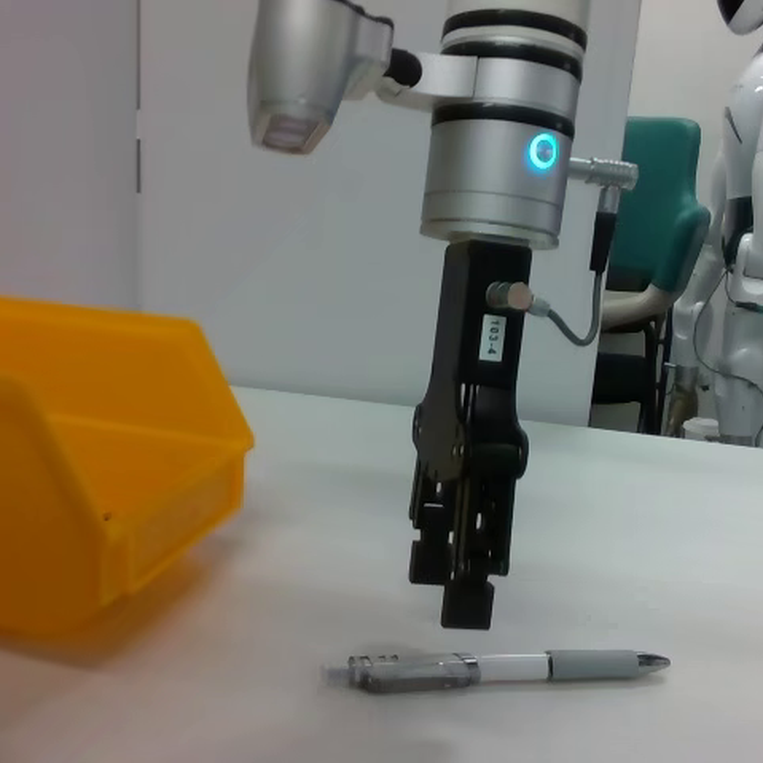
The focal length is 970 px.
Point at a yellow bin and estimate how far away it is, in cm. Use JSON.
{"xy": [97, 432], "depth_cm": 51.8}
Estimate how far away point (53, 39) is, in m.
0.685
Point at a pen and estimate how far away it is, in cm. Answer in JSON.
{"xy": [395, 674], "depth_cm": 39.8}
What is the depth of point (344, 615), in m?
0.459
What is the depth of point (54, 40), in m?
0.688
